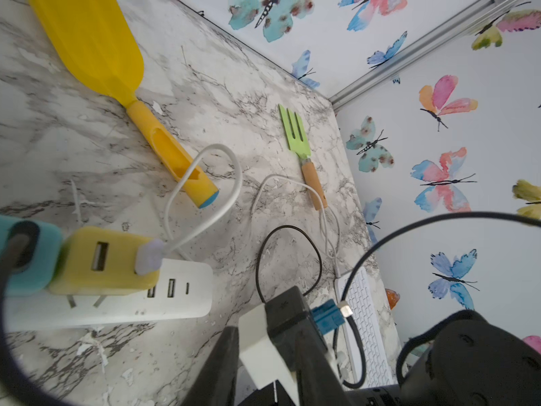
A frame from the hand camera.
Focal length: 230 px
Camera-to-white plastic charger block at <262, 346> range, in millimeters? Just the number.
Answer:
114
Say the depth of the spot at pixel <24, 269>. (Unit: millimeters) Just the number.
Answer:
82
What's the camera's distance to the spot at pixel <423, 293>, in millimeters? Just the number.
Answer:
610
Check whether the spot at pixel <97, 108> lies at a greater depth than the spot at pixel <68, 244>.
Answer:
Yep
